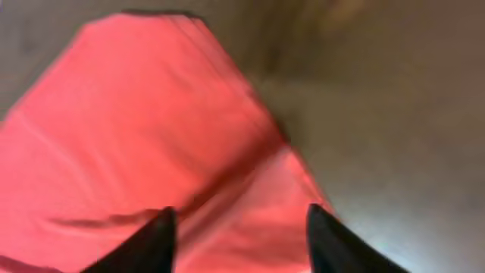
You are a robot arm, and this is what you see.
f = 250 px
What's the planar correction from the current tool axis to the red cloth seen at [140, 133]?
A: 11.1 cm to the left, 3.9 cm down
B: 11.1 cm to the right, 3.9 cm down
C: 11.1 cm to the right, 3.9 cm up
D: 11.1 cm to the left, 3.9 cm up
A

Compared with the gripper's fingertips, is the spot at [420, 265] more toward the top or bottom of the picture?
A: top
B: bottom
B

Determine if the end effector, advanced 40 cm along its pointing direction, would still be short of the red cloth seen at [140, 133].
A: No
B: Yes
A

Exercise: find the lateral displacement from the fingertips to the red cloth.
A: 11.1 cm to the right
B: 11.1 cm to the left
B

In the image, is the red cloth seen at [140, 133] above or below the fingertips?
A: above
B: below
A

